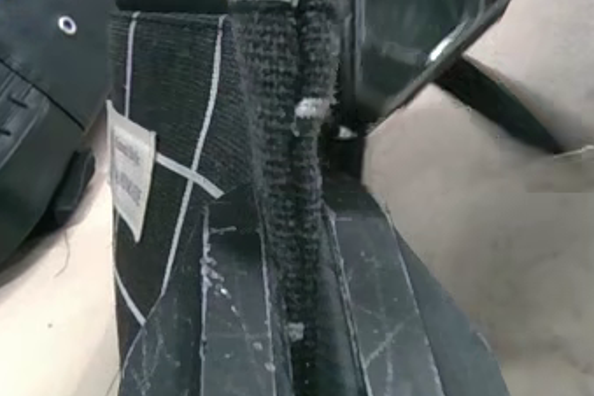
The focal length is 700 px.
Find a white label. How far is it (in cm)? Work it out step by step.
Pixel: (127, 167)
Edges: (131, 121), (134, 238)
Size in pixels = √((134 − 131)² + (238 − 121)²) = 117 px
Physical size ≈ 2.6 cm
Distance = focal length × physical size ÷ size in pixels = 700 × 2.6 ÷ 117 = 15.6 cm
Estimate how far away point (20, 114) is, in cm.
39.9
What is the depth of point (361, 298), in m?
0.067
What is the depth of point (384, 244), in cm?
7.5
